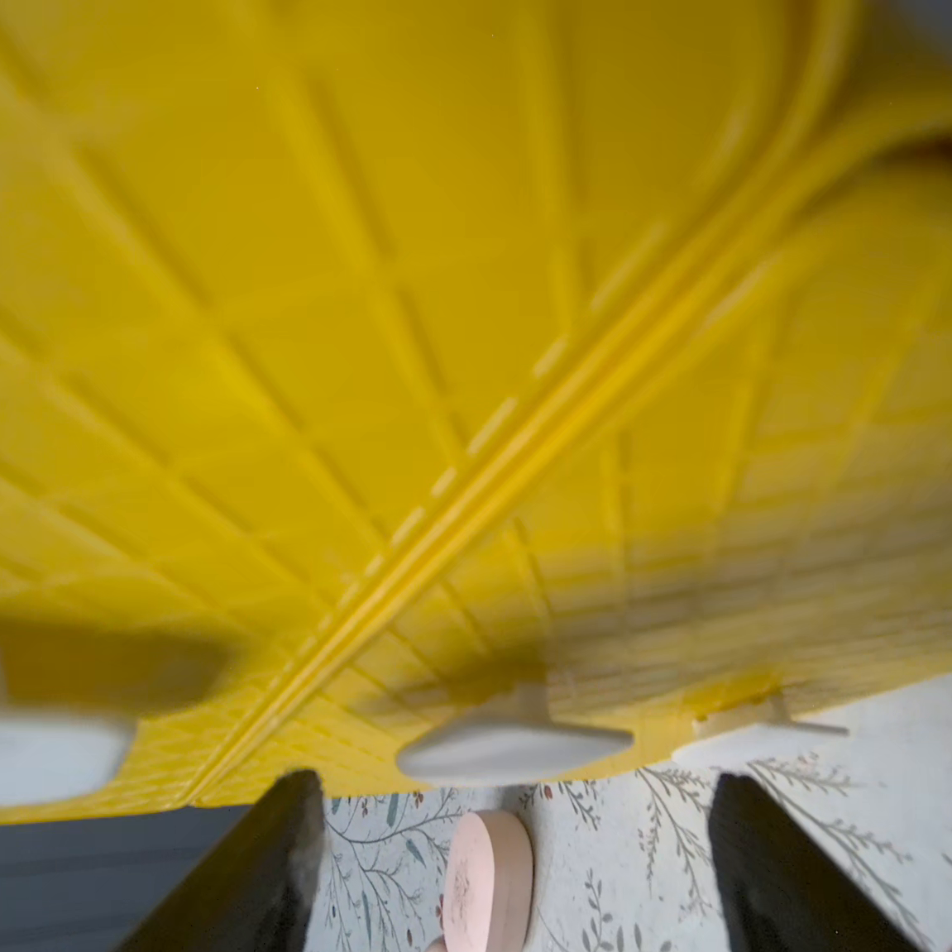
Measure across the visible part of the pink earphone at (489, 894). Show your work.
Actual span ≈ 3.9 cm
Edges: (444, 890), (530, 898)
Span in pixels = √((530 − 444)² + (898 − 890)²) = 86 px
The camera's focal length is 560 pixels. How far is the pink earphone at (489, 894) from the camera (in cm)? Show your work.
Depth = focal length × actual span / span in pixels = 560 × 3.9 / 86 = 25.4 cm
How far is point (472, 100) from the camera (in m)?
0.031
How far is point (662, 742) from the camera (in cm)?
17.3
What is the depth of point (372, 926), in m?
0.358
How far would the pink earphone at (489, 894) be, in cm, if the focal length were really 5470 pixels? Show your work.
Depth = focal length × actual span / span in pixels = 5470 × 3.9 / 86 = 248.1 cm
